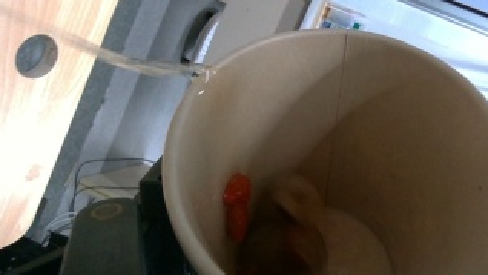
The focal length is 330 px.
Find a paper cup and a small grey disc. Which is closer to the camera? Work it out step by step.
Paper cup: at (370, 168), depth ≈ 13.1 cm
Small grey disc: at (36, 54), depth ≈ 35.4 cm
Depths: 13.1 < 35.4
Answer: paper cup
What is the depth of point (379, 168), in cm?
12.7
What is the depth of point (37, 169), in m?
0.421
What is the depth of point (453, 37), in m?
1.377
